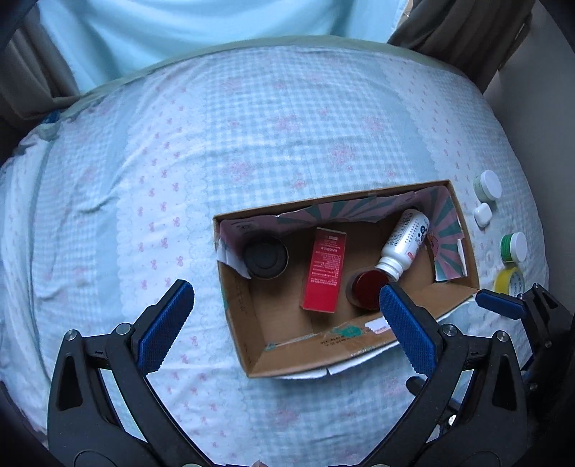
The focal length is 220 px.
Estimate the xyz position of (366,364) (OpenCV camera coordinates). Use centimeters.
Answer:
(11.9, 21.9, 26.7)

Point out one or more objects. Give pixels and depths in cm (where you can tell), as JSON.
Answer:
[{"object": "white lid", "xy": [513, 246]}, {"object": "checked bedspread", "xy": [180, 151], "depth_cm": 34.5}, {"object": "cardboard box", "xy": [252, 345], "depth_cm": 21.6}]

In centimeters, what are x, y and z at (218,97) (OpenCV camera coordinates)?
(-13.9, -24.5, 38.0)

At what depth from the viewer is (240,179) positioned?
335 millimetres

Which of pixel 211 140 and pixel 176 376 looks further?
pixel 211 140

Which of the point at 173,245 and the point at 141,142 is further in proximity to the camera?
the point at 141,142

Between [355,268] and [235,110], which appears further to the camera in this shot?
[235,110]

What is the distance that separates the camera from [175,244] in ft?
0.99

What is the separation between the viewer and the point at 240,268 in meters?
0.25

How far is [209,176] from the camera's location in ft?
1.10

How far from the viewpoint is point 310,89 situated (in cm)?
39.4

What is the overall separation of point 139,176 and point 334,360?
1.345 ft

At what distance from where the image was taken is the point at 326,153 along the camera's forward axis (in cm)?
35.5

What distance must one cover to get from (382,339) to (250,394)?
208 millimetres

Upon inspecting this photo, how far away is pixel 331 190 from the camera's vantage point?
0.34 m

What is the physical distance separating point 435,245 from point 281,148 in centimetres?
30.0

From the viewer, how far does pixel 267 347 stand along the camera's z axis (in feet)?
0.84

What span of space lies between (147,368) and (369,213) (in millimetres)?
292
